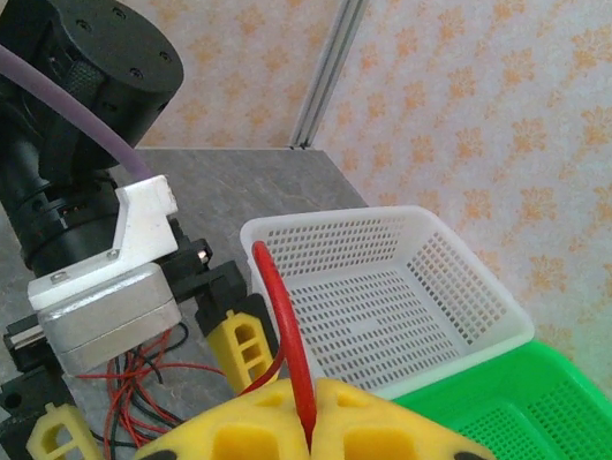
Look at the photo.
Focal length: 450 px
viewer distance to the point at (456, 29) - 68.2 cm
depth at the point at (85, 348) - 15.3 cm
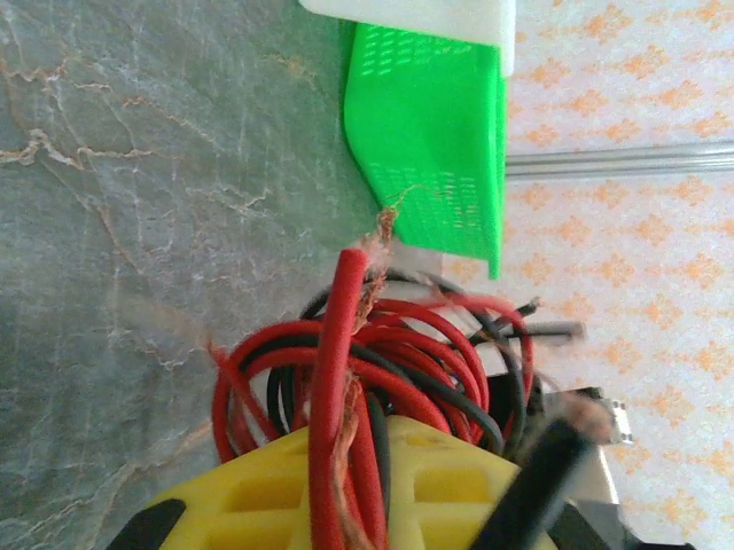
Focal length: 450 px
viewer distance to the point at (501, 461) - 7.2 cm
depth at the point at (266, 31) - 20.2 cm
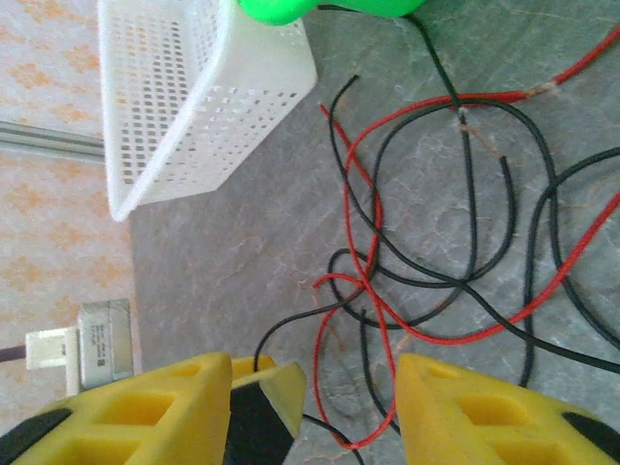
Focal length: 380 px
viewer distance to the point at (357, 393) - 26.0 cm
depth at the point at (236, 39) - 21.0 cm
